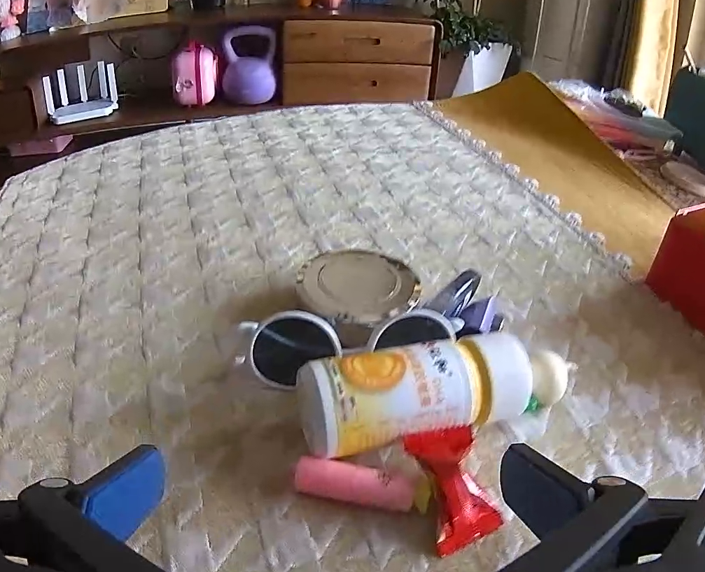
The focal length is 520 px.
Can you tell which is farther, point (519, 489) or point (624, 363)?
point (624, 363)

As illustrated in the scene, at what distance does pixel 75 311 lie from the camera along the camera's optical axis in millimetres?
312

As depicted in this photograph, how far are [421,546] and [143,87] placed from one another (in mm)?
1944

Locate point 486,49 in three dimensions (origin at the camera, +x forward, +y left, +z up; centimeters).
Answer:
(165.8, -46.7, 83.0)

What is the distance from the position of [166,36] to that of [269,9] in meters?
0.413

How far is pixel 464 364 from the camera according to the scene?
23.4 cm

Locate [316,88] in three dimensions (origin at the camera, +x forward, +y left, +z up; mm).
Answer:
(1638, 113, 651)

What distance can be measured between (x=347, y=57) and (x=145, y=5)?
740 millimetres

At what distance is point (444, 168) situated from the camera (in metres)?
0.520

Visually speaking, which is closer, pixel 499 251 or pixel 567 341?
pixel 567 341

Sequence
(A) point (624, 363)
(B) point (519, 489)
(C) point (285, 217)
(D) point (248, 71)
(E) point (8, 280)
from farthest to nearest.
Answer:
1. (D) point (248, 71)
2. (C) point (285, 217)
3. (E) point (8, 280)
4. (A) point (624, 363)
5. (B) point (519, 489)

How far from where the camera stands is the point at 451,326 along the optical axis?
0.277 metres

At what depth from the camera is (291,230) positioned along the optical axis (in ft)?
1.328

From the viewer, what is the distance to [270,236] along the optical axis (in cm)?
39.5

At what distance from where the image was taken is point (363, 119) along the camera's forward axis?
0.624 m

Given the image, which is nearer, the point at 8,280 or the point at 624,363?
the point at 624,363

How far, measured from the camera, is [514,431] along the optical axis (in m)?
0.258

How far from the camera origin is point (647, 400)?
0.918 feet

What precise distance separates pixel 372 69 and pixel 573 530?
5.686 ft

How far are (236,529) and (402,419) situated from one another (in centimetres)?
8.7

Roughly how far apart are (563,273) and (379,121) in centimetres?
33.1

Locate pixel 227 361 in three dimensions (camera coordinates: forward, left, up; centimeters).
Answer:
(28.7, 7.0, -4.2)

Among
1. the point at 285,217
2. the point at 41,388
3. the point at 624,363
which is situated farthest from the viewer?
the point at 285,217
